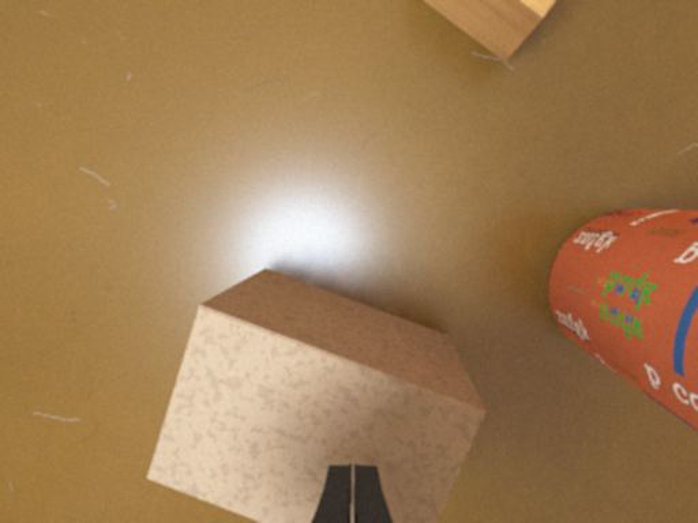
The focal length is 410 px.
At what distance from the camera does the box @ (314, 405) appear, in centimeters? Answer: 12.4 cm, roughly.
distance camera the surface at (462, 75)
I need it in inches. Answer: 6.9 in, roughly.
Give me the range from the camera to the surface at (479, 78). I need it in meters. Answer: Approximately 0.174 m.
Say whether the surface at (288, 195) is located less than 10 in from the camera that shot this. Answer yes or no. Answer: yes
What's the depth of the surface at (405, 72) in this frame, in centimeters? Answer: The surface at (405, 72) sits about 17.6 cm away.
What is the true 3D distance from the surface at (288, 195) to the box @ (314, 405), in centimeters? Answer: It's about 9.9 cm.
